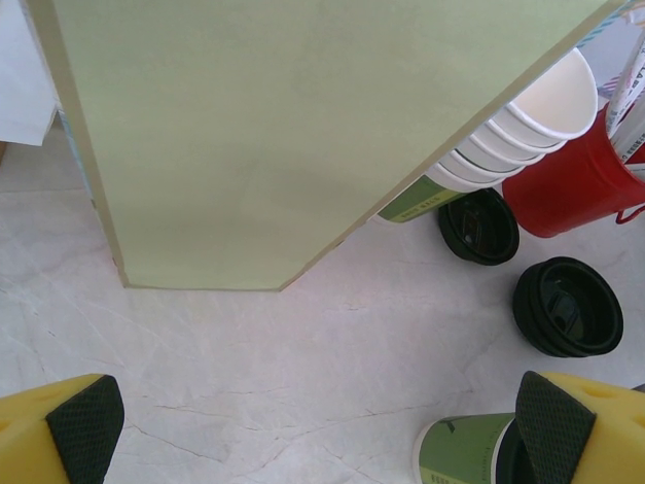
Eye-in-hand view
From the viewpoint of this photo, the takeout coffee at pixel <461, 451> is 0.254m away.
Straight-line distance, the pale green paper bag at pixel <301, 127> to the spot at pixel <28, 462>: 0.093m.
The actual distance between the takeout coffee at pixel <461, 451> and the spot at pixel <556, 222> is close to 0.261m.
Relative to the camera, the spot at pixel <190, 372> sits at a depth of 0.266m.
Measured from the camera, the pale green paper bag at pixel <301, 127> is 0.112m away.
The distance from the camera to the spot at pixel <556, 222> is 0.408m.
